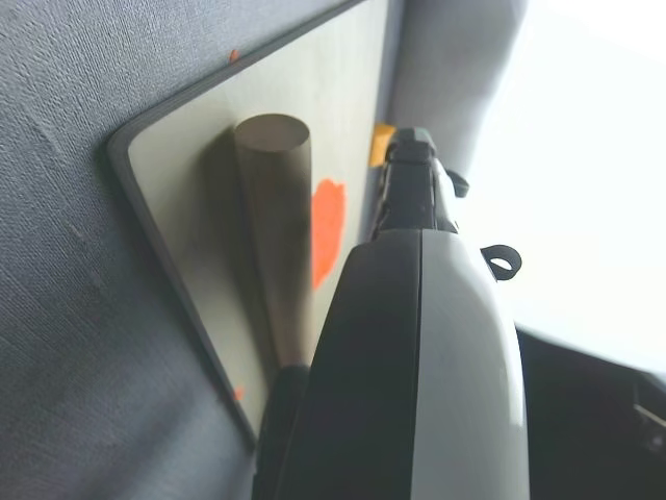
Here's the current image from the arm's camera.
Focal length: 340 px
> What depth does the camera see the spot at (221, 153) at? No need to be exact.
Around 11 centimetres.
